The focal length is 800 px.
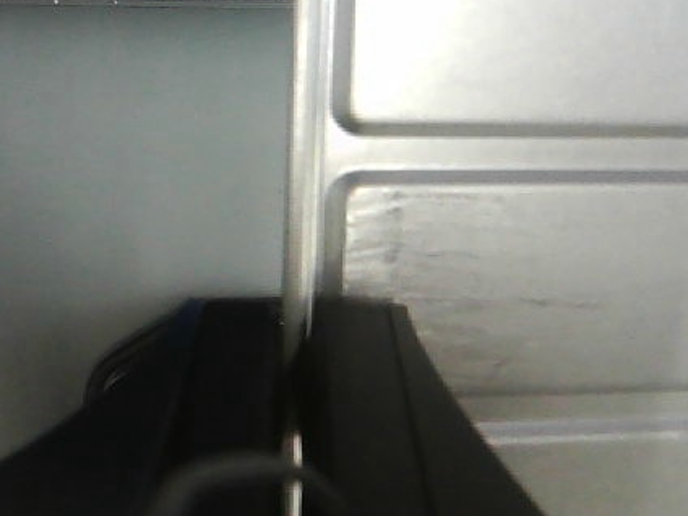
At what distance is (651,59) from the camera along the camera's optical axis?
12.6cm

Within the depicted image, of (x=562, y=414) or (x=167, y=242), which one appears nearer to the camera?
(x=562, y=414)

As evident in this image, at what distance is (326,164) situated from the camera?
4.64 inches

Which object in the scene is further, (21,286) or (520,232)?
(21,286)

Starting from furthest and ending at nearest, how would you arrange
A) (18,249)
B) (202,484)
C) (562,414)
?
(18,249), (562,414), (202,484)

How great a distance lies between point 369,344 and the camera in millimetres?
104

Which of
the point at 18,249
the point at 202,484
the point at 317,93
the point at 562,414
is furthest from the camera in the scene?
the point at 18,249

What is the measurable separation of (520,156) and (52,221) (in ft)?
2.86

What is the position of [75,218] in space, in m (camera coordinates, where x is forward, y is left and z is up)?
(0.921, 0.310, 0.045)

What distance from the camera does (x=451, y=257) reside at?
12.8 cm

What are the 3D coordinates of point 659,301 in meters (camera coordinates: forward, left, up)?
(0.140, -0.051, -0.007)

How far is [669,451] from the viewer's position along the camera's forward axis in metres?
0.15

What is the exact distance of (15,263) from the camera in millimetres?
921

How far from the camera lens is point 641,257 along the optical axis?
5.37 inches

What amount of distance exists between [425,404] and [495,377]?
48 millimetres

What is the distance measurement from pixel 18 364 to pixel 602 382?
915 millimetres

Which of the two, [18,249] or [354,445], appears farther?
[18,249]

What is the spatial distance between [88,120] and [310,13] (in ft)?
2.79

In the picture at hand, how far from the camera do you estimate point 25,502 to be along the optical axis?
0.07 meters

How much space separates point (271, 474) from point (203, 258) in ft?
2.92

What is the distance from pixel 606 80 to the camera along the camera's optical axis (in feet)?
0.41

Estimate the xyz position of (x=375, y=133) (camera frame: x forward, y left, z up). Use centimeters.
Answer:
(11.9, -0.5, 1.8)

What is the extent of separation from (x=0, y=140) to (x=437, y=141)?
2.879 feet
